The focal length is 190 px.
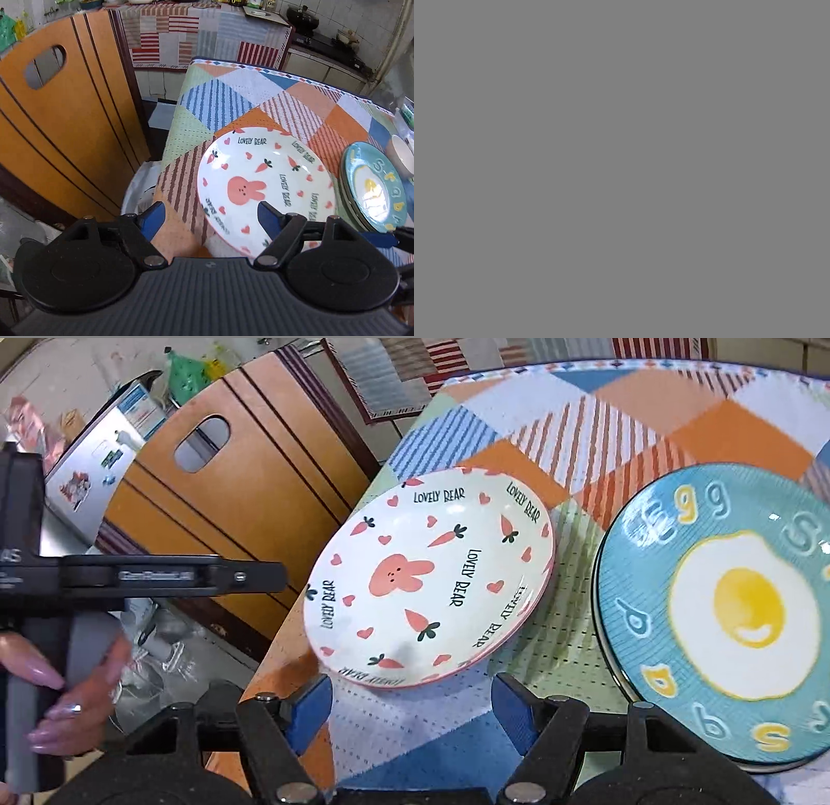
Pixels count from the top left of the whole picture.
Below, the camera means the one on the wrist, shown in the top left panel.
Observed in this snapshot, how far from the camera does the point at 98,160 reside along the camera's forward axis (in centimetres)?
36.6

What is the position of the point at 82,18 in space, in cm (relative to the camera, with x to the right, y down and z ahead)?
(-23.4, -26.2, 22.2)

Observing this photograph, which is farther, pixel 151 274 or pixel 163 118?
pixel 163 118

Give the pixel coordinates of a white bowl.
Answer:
[403,157]

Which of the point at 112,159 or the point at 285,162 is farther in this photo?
the point at 112,159

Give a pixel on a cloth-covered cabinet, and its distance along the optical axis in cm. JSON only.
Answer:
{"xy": [201, 34], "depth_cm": 98.7}

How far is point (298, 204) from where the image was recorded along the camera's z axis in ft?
0.827

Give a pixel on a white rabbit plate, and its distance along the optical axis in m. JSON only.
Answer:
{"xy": [261, 186], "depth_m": 0.263}

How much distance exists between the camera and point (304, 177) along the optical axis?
27.3 cm

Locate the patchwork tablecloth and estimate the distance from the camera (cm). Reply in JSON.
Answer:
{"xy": [233, 103], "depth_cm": 37.2}

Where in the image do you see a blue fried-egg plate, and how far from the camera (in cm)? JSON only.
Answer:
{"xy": [373, 186], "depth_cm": 26.9}

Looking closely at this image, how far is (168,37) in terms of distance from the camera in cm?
100.3

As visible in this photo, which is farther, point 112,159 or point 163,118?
point 163,118

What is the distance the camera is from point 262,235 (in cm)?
22.4

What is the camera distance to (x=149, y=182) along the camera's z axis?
58.3 centimetres

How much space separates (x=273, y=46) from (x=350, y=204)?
111.4cm

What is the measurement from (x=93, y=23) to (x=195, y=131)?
0.302 metres

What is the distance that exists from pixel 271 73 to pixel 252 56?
0.760 m

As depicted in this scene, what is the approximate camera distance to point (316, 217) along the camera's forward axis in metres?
0.231

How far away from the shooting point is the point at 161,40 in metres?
1.022

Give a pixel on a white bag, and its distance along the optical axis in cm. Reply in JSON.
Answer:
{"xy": [139, 188], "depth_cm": 56.7}

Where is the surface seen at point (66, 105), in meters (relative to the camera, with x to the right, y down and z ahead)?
(-0.248, -0.095, 0.258)

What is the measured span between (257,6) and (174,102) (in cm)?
98.6
